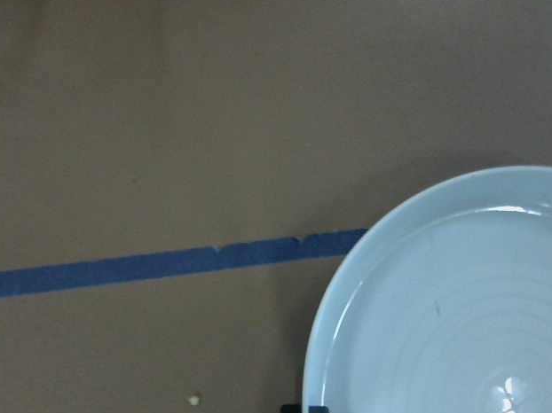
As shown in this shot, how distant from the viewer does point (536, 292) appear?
0.533 ft

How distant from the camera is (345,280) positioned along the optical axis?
157mm

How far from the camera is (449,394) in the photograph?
0.156m

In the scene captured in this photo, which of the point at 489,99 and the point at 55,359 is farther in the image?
the point at 489,99

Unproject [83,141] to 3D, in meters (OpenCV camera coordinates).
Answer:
(-0.076, -0.026, 0.162)

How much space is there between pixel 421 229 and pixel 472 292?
0.103ft

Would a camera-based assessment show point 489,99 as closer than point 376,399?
No

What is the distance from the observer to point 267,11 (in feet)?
0.570

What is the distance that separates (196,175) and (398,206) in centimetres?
8.0

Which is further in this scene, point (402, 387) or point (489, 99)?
point (489, 99)

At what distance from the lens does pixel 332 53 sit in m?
0.174

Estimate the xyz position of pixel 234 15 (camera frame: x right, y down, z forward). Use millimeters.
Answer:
(-17, -80, 172)

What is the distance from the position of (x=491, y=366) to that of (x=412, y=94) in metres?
0.114

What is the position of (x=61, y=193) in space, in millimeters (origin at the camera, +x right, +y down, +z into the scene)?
(-83, -5, 160)

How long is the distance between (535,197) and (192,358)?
14.9 centimetres

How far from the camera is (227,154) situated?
0.167 metres

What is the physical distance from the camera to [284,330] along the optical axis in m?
0.162

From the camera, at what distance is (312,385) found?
0.152m

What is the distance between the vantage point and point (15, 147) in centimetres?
16.0

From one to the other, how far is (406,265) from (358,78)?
80 millimetres

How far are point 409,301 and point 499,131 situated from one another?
85mm
